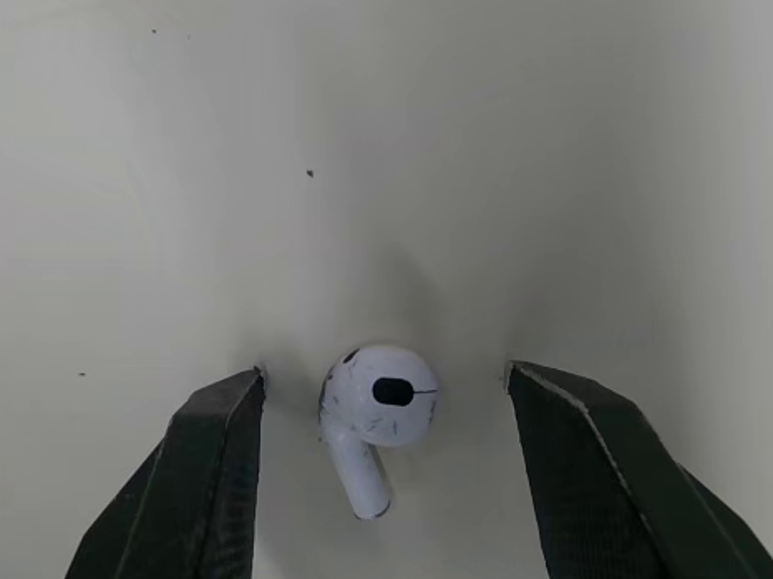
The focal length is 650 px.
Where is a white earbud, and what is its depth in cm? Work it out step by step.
Position in the image: (375, 408)
Endpoints: (340, 479), (402, 348)
Size in the image = sqrt((402 - 340)**2 + (479 - 348)**2) = 145 px
True size ~ 2.3 cm
Distance = focal length * true size / size in the image = 650 * 2.3 / 145 = 10.3 cm
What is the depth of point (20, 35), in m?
0.084
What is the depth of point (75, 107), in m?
0.087
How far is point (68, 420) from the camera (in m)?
0.101
